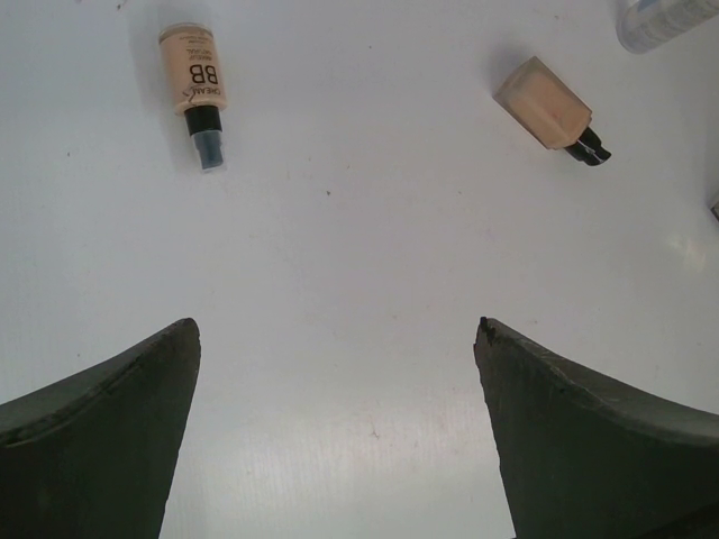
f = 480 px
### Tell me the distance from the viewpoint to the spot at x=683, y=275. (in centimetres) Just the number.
43.9

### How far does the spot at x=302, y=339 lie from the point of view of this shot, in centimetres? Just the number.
36.8

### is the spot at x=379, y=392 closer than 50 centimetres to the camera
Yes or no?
yes

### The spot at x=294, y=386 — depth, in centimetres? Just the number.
36.8

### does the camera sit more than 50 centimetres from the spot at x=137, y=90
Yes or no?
no

